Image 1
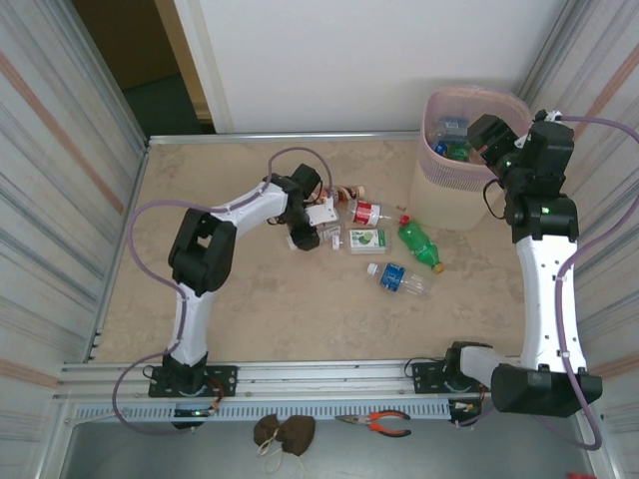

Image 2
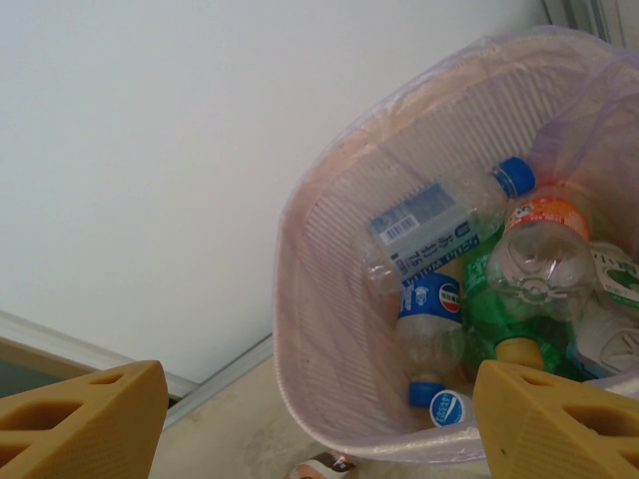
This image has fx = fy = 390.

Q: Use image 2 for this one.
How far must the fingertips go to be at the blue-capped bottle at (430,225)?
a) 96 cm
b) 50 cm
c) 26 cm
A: c
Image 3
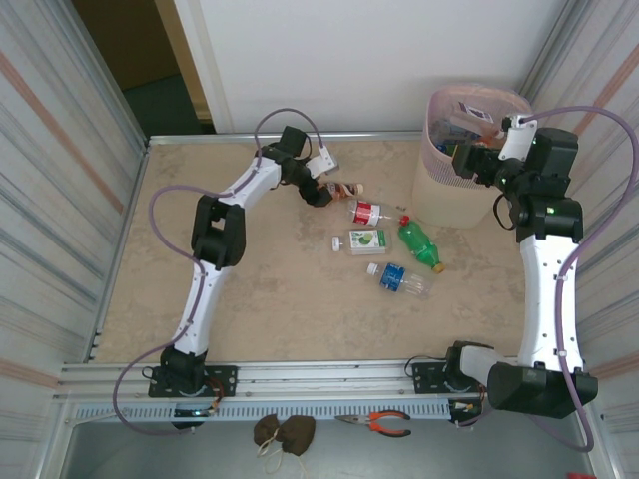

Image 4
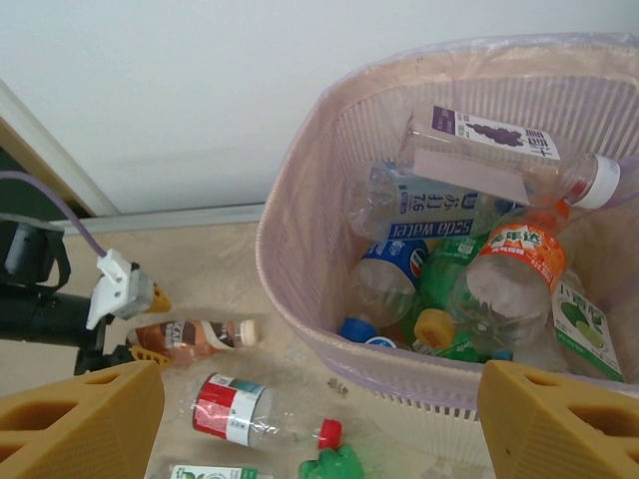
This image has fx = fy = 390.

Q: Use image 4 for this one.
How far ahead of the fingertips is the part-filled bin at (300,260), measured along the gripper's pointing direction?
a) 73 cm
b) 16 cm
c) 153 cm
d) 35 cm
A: b
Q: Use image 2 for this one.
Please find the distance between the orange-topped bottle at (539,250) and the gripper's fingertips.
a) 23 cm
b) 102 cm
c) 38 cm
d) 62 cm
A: a
